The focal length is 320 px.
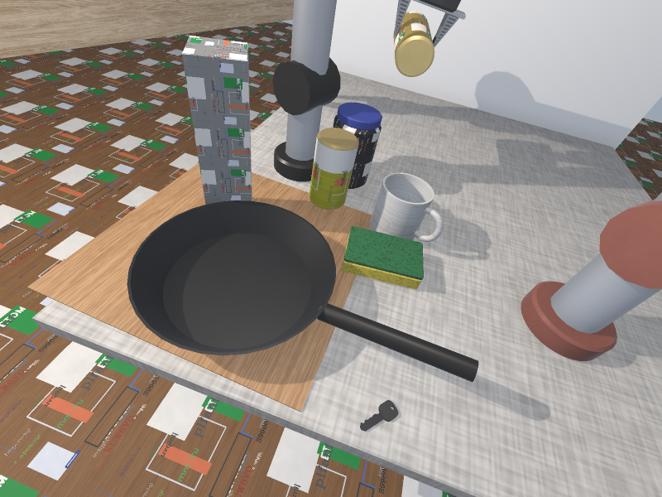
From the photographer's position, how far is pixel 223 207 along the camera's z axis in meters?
0.461

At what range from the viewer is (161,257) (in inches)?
15.95

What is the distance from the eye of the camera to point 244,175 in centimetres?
44.0

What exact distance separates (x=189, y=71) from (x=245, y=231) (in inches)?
8.54

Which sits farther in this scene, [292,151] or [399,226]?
[292,151]

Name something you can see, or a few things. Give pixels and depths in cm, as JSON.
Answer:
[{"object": "key", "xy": [381, 416], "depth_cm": 33.4}, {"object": "can", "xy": [414, 45], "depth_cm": 52.8}, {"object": "pan", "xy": [251, 285], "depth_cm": 41.8}, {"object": "box", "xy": [220, 115], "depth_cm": 37.6}]

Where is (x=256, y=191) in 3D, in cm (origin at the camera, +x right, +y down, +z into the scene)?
(-13.2, -10.0, 56.1)

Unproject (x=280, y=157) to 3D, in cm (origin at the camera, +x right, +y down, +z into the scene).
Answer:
(-9.3, -16.8, 58.8)

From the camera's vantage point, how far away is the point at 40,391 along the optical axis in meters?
0.905

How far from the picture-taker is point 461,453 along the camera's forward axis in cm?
32.3

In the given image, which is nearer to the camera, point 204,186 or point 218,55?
point 218,55

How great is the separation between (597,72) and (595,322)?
2.870ft

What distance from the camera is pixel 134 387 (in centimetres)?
95.0

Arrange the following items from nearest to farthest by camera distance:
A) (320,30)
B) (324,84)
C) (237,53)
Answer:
1. (237,53)
2. (320,30)
3. (324,84)

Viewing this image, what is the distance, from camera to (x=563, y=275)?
1.767ft

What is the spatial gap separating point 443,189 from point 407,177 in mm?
186

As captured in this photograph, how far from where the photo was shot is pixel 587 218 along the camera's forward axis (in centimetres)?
67.8

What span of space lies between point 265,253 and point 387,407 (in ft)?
0.838
